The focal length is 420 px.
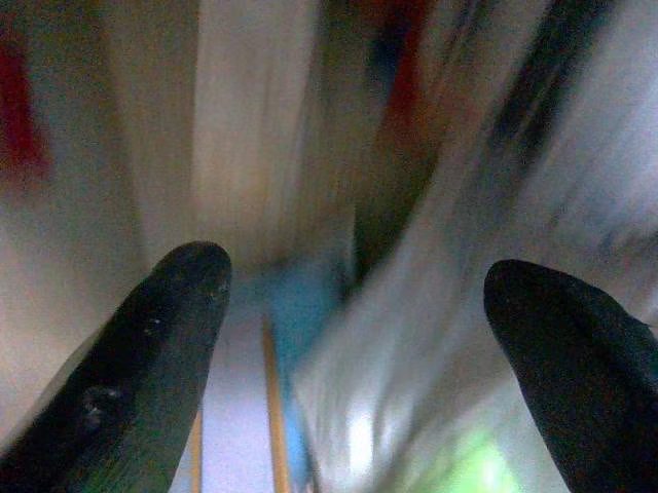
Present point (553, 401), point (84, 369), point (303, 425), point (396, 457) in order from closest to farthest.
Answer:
point (84, 369) < point (553, 401) < point (396, 457) < point (303, 425)

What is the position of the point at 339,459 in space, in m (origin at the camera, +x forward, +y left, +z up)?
(0.460, -0.009, -0.236)

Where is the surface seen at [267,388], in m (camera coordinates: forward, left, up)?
(0.557, 0.085, -0.191)

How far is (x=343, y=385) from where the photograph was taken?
49.5 cm

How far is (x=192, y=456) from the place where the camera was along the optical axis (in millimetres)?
532

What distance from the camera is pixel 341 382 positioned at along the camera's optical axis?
49.8 centimetres

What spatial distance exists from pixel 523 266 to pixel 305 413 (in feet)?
1.563

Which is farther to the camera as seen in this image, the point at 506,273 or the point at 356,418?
the point at 356,418

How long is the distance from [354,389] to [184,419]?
43.0cm

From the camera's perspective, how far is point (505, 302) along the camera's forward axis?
96 mm

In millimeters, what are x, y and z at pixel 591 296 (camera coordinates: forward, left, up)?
(76, -47, -9)

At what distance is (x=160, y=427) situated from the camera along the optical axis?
65 mm

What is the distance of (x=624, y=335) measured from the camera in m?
0.065

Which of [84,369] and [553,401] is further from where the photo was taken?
[553,401]

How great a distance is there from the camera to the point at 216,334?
97 millimetres

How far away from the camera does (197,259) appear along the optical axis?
0.087 metres

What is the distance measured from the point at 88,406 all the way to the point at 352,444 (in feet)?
1.478

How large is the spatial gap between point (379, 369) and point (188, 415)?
16.10 inches

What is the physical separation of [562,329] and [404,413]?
0.383 meters

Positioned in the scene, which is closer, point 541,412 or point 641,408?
point 641,408

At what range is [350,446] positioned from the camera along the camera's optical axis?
1.499 ft

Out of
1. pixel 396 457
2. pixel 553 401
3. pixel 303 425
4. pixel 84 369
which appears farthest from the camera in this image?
pixel 303 425
